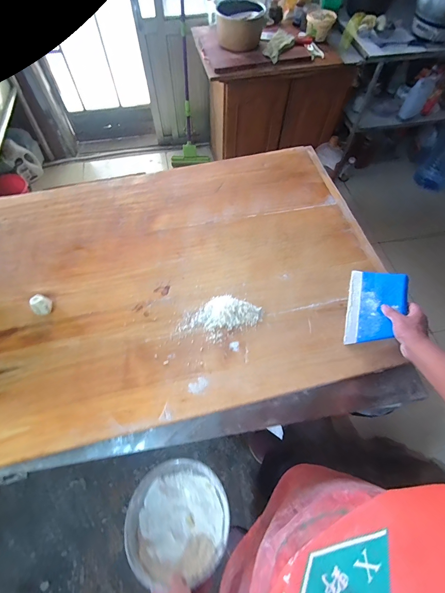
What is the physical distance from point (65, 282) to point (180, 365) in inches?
15.05

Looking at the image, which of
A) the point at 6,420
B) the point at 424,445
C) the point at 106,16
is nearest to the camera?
the point at 6,420

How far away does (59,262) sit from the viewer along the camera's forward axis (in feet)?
2.564

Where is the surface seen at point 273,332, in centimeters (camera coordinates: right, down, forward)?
(11.8, 8.3, 68.0)

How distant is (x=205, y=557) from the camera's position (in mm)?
572

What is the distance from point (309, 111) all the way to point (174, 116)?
0.980m

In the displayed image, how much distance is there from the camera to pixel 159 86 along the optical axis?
1988 millimetres

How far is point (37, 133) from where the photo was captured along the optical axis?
201.8 cm

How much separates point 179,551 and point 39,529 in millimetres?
969

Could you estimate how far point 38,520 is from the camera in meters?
1.184

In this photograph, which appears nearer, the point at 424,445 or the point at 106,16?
the point at 424,445

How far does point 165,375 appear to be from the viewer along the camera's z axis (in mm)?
632

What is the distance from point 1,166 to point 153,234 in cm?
179.3

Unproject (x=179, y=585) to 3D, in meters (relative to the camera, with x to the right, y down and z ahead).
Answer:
(-0.071, 0.481, 0.494)

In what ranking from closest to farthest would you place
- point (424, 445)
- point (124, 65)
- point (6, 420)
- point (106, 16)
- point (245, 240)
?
point (6, 420)
point (245, 240)
point (424, 445)
point (106, 16)
point (124, 65)

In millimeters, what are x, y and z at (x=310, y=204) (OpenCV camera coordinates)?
(270, -285, 887)

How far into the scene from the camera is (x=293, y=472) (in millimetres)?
795

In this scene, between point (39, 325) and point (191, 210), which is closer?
point (39, 325)

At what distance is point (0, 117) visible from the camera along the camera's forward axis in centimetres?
161.7

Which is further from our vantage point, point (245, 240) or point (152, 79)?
point (152, 79)

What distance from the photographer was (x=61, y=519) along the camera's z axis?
117.8cm

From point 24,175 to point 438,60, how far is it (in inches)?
113.46

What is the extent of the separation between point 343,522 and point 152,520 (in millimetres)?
520
